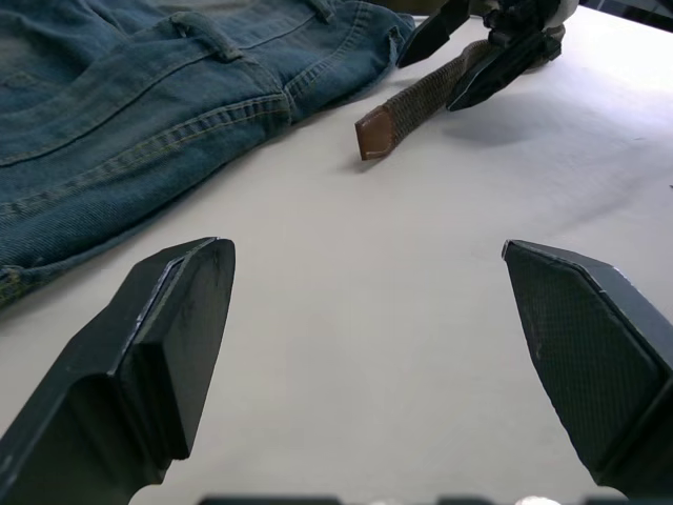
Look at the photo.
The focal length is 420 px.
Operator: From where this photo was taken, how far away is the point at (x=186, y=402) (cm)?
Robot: 6.7 centimetres
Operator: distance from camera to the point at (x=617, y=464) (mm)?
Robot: 63 millimetres
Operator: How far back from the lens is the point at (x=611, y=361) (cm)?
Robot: 6.3 centimetres
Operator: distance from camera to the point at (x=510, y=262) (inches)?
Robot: 3.8 inches
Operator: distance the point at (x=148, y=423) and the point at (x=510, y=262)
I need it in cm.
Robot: 8.2 centimetres
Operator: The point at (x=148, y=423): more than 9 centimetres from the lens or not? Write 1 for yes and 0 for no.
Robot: 0
